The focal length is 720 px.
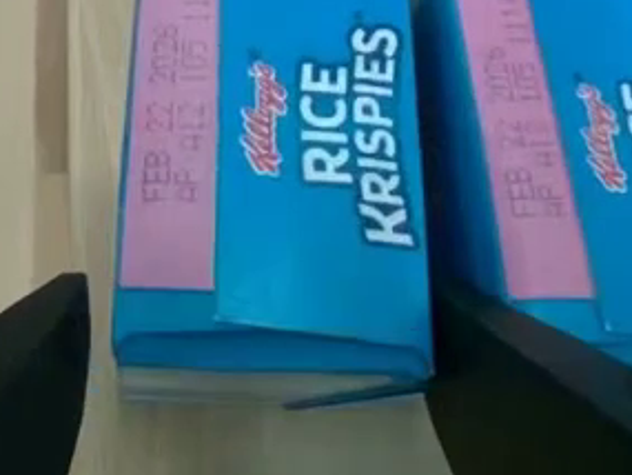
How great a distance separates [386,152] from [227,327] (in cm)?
3.2

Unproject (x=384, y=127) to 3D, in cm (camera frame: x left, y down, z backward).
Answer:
(-0.9, -1.5, -10.0)

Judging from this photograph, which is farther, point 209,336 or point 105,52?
point 105,52

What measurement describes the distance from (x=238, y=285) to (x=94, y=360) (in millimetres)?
124

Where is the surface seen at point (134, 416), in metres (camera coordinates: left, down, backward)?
(0.050, 0.049, -0.195)

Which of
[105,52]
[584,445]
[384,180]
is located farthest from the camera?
[105,52]

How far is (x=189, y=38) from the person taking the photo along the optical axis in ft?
0.319

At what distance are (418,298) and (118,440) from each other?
0.418 feet

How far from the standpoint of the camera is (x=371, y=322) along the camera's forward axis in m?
0.091

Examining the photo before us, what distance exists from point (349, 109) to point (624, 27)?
48mm

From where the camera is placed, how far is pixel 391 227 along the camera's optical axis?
9.5 centimetres

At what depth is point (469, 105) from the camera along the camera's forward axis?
0.105m

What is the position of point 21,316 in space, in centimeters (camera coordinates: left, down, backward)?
(3.6, 1.0, -8.4)

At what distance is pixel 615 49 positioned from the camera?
11.5 centimetres

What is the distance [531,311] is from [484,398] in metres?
0.013

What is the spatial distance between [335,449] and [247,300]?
0.131 meters

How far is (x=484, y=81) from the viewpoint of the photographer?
106 mm

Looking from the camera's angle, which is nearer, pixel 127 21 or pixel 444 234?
pixel 444 234

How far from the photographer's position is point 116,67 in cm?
22.1

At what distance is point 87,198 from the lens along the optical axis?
0.685 ft

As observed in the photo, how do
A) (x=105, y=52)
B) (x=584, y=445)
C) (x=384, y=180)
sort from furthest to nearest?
(x=105, y=52) → (x=384, y=180) → (x=584, y=445)

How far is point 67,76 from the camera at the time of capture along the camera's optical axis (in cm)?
37.0

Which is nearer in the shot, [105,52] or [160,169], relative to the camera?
[160,169]
